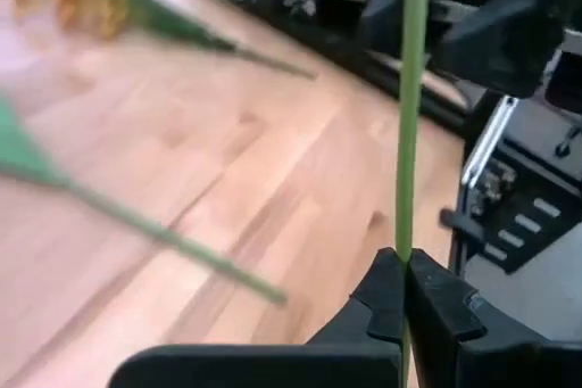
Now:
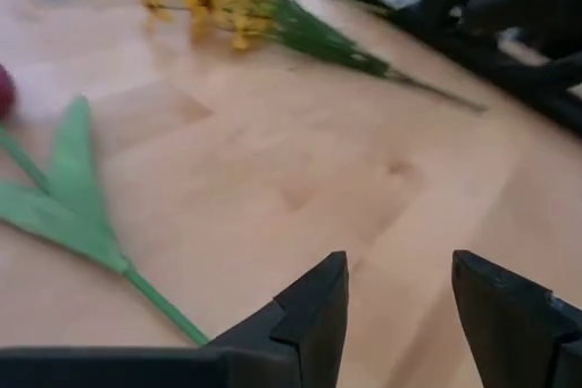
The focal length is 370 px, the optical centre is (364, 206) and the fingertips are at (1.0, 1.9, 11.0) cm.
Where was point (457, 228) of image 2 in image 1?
[290, 155]
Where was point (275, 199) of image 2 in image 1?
[157, 143]
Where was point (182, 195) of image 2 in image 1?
[88, 141]
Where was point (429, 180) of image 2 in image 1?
[269, 126]
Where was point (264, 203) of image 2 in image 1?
[149, 145]
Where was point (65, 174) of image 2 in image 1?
out of view
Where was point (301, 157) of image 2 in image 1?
[172, 114]
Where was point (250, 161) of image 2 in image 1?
[134, 118]
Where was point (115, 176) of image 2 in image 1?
[33, 131]
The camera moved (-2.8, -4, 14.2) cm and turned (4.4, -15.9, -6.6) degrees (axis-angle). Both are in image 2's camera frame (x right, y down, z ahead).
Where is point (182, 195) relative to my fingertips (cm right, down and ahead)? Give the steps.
Same point in image 1: (88, 141)
Lens distortion: too large to triangulate
Depth by eye ≈ 19.5 cm
Right of the camera = (x − centre x) × depth ÷ focal length = (182 − 364) × 19.5 ÷ 370 = -9.6 cm
Down from the camera = (y − centre y) × depth ÷ focal length = (195 − 206) × 19.5 ÷ 370 = -0.6 cm
Offset = (right, down, depth) − fingertips = (-9.6, -0.6, 19.5) − (1.0, 1.9, 11.0) = (-10.6, -2.5, 8.5) cm
Would closing now pinch that exact spot? no
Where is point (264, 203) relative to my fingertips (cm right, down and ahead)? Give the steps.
Same point in image 1: (149, 145)
Lens distortion: small
Without the rotation = (149, 145) rotated by (-4.4, 15.9, 6.6) degrees = (277, 163)
Parallax in y = 163 − 203 = -40 px
Pixels from centre = 163 − 206 = -43 px
Depth = (focal length × move down − pixels from centre × move ahead) ÷ parallax = (370 × (-4) − (-43) × 14.2) ÷ (-40) = (-1480 − (-610.6)) ÷ (-40) = -869.4 ÷ (-40) = 21.7 cm
Right of the camera = (x − centre x) × depth ÷ focal length = (264 − 364) × 21.7 ÷ 370 = -5.9 cm
Down from the camera = (y − centre y) × depth ÷ focal length = (203 − 206) × 21.7 ÷ 370 = -0.2 cm
Offset = (right, down, depth) − fingertips = (-5.9, -0.2, 21.7) − (1.0, 1.9, 11.0) = (-6.9, -2.1, 10.7) cm
Would closing now pinch that exact spot? no
